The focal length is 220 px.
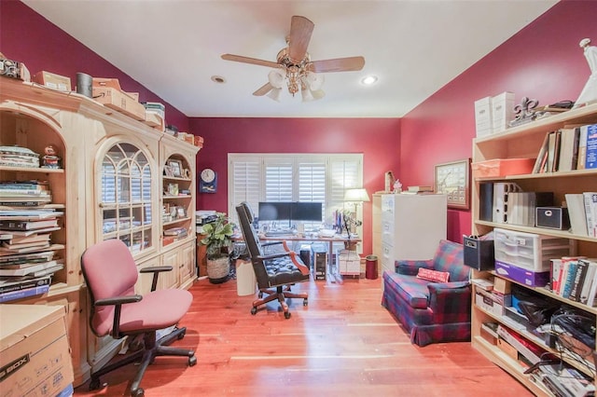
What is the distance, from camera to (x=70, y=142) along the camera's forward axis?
5.02 ft

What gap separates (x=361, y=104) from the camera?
3328 millimetres

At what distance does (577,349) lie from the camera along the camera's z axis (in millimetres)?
1244

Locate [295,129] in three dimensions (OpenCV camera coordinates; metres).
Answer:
(-0.06, -1.23, 3.89)

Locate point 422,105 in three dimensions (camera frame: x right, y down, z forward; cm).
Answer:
(184, -138, 327)

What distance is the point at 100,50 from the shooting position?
6.73 ft

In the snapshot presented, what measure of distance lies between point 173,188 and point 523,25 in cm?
383

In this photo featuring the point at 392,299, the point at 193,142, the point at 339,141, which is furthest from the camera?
the point at 339,141

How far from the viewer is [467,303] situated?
76.7 inches

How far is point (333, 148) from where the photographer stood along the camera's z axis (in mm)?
3908

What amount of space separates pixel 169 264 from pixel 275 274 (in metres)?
1.31

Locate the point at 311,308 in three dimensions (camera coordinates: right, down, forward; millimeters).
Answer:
(145, 1264, 2531)

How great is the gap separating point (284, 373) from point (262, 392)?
0.21 m

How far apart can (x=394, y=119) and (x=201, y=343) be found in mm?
4194

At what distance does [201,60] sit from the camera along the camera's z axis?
2.18 m

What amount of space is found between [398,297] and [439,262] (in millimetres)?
668

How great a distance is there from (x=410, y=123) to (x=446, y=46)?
5.44 ft

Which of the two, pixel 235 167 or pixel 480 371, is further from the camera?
pixel 235 167

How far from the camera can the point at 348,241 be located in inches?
125

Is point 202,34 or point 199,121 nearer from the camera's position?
point 202,34

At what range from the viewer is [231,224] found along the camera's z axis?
3252 mm

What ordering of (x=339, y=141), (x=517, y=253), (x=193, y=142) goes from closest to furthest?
(x=517, y=253), (x=193, y=142), (x=339, y=141)
